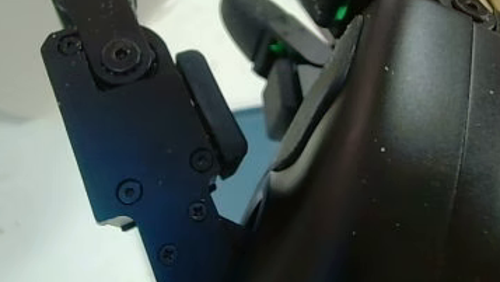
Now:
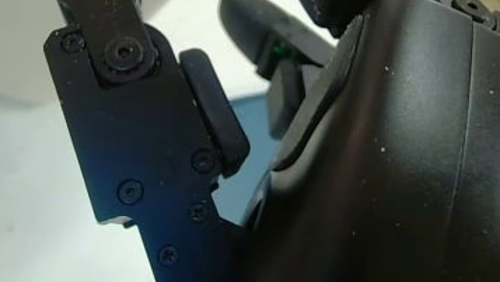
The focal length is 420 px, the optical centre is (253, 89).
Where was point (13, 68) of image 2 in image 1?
[6, 84]
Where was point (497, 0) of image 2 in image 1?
hidden
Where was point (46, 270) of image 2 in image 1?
[32, 271]
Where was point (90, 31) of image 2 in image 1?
on the gripper
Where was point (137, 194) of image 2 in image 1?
on the gripper
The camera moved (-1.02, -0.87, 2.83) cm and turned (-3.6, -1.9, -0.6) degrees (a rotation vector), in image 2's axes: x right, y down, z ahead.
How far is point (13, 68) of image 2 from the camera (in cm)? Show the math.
Same point in image 1: (6, 84)
Lens distortion: small
With the camera's turn undone = (6, 84) rotated by (3.6, 1.9, 0.6) degrees = (24, 55)
Parallax in y = 55 − 68 = -13 px
Pixels from centre = 55 − 89 = -34 px
Depth = (focal length × move down − pixels from centre × move ahead) ÷ parallax = (420 × (-0.87) − (-34) × 2.83) ÷ (-13) = (-365.4 − (-96.22)) ÷ (-13) = -269.18 ÷ (-13) = 20.7 cm
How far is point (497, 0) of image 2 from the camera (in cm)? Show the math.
Same point in image 1: hidden, so can't triangulate
Estimated depth ≈ 280.6 cm
